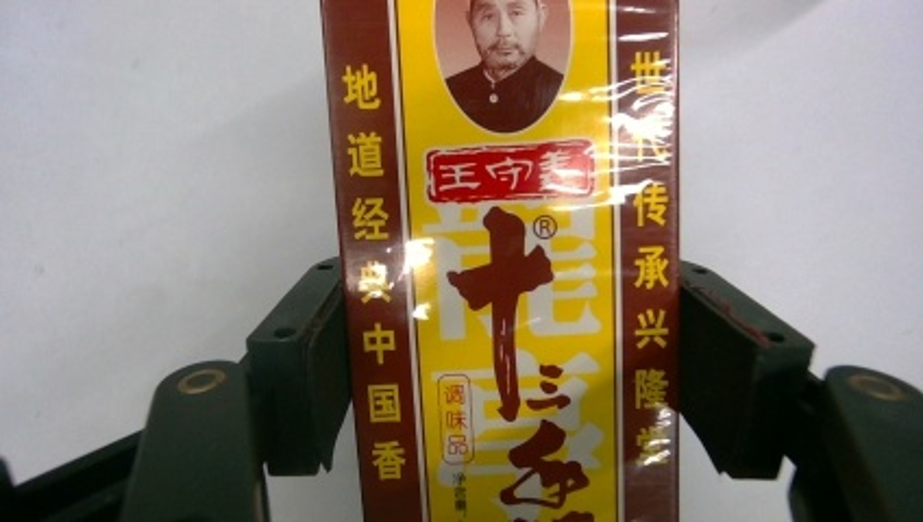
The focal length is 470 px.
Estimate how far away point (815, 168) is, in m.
0.155
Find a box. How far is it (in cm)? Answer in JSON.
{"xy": [503, 96], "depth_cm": 7.1}
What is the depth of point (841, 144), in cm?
15.7
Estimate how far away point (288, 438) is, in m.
0.067
